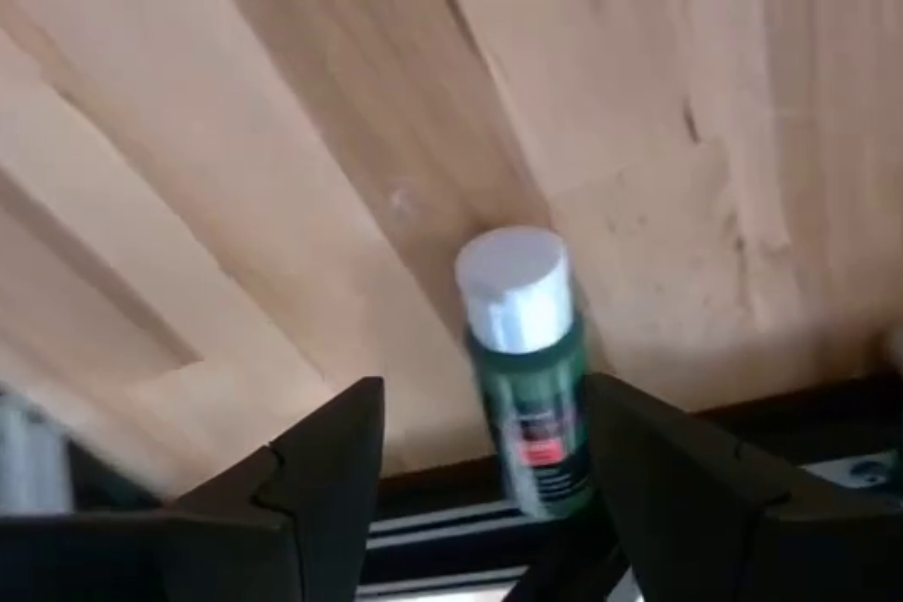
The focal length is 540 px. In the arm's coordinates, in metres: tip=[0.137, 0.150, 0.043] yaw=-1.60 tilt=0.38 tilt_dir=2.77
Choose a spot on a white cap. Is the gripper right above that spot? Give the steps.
White cap: at (510, 268)
Where the gripper would land: (503, 294)
Error right in the image ~ 0.002 m
Error up in the image ~ 0.003 m
Image right, in the arm's axes = (cos(yaw), sin(yaw)) = (cos(-1.60), sin(-1.60)) = (-0.029, -1.000)
Image up, in the arm's axes = (-sin(yaw), cos(yaw)) = (1.000, -0.029)
Move = error right * image right + error up * image up = 0.002 * (-0.029, -1.000) + 0.003 * (1.000, -0.029) = (0.003, -0.002) m
Goal = tip + move = (0.137, 0.150) + (0.003, -0.002) = (0.140, 0.148) m
Length of the move = sqrt(0.003**2 + (-0.002)**2) = 0.004 m
Lined up (within 0.02 m)? 0.004 < 0.02, so yes
